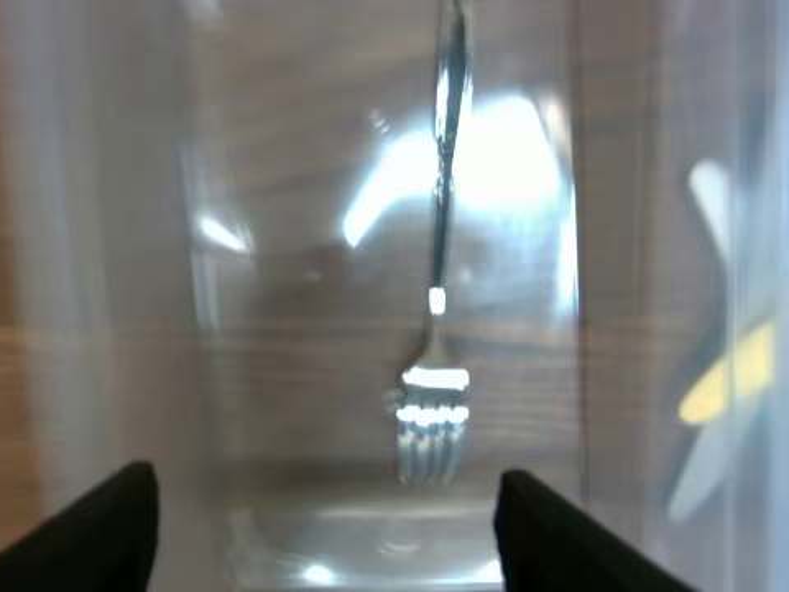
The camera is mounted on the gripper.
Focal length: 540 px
[request] Taking leftward in the camera view as positive, is the sideways position of the metal fork at [433, 383] minus that of the gripper positive or negative?
a. negative b. positive
[reply] a
[request] Which side of the gripper, from the camera's view, would a correct description put the metal utensil handle at [454, 33] on, right or left?
a. left b. right
[reply] b
